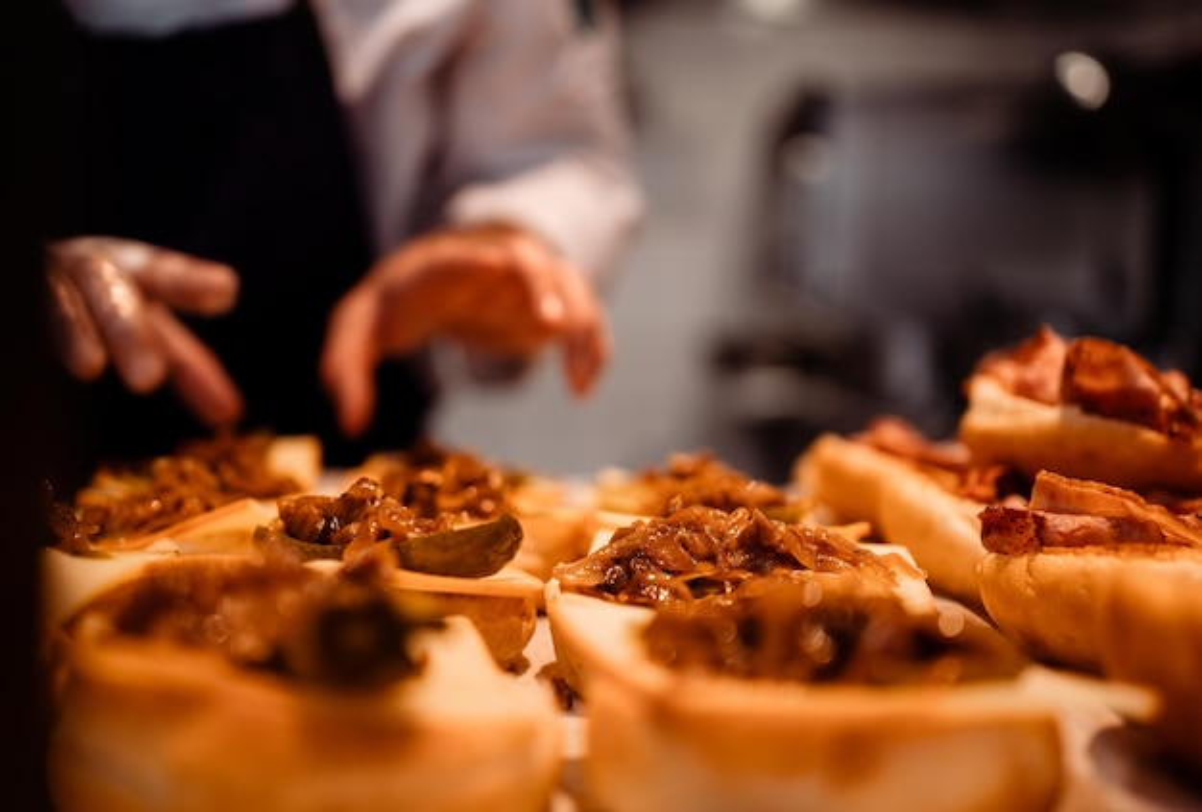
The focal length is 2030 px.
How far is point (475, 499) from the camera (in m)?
0.628
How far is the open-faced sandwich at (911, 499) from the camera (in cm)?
66.5
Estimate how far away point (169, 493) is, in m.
0.638
